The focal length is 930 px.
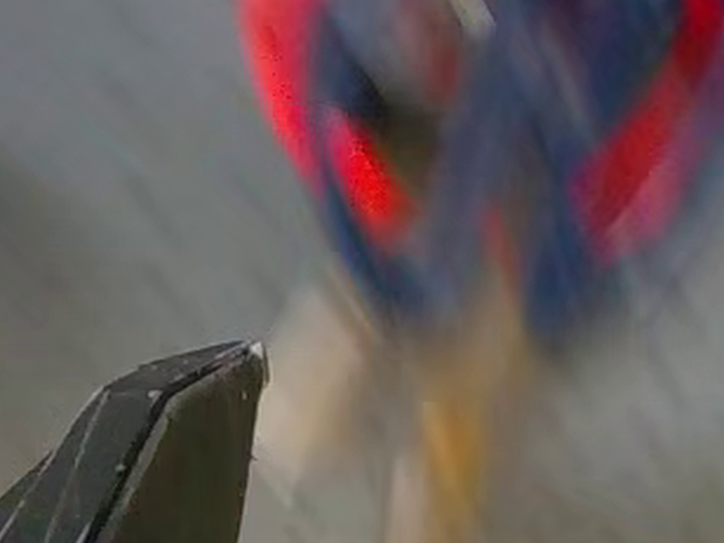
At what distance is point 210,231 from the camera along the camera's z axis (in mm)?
209

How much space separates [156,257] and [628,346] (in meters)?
0.11

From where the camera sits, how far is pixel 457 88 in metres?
0.18

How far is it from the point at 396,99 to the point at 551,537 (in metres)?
0.15

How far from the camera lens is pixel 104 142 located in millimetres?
198

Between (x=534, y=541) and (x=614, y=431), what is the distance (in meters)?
0.05

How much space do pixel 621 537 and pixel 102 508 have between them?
227 mm

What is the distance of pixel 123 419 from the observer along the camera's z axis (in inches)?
3.15

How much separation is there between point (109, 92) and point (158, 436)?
4.98 inches

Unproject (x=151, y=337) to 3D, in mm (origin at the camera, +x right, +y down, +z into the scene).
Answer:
(-50, 16, 232)

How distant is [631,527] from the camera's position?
26.3 centimetres

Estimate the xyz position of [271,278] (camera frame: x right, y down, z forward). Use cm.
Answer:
(-2.0, 0.2, 21.4)

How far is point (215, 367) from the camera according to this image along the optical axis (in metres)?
0.10

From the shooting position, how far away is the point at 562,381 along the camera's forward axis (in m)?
0.23

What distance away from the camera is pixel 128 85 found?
18.9cm

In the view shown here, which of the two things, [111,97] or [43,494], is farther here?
[111,97]

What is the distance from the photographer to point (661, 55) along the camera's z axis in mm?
171

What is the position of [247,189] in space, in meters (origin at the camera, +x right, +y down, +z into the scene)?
(-0.023, -0.017, 0.200)
